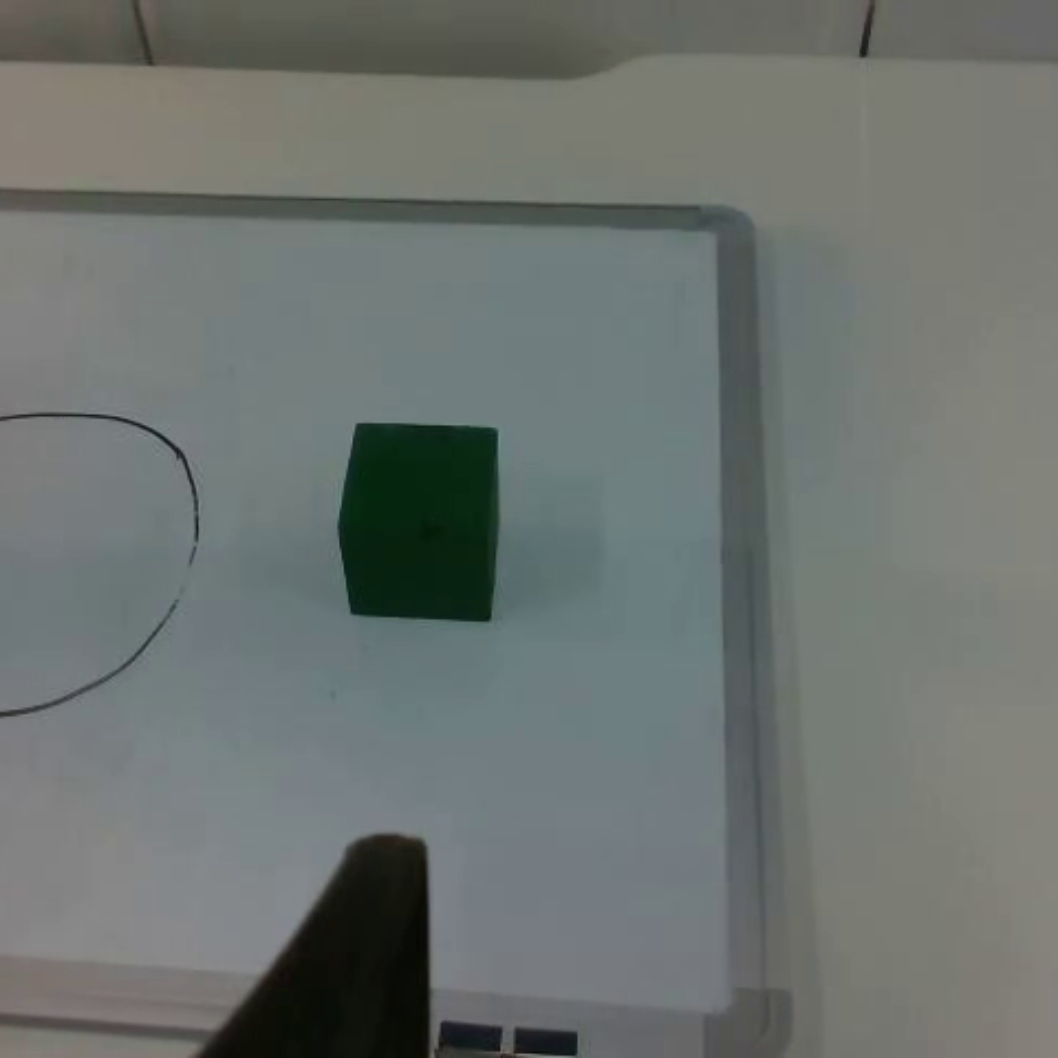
Prompt: Switching this landscape shot to portrait by rotating it 90 degrees to the right, is the green cube located at (422, 521) above or below the circle?
Response: Below.

Prompt: To have a horizontal scan of the image reach the circle before the green cube located at (422, 521), should it begin at the right or left edge?
Response: Left.

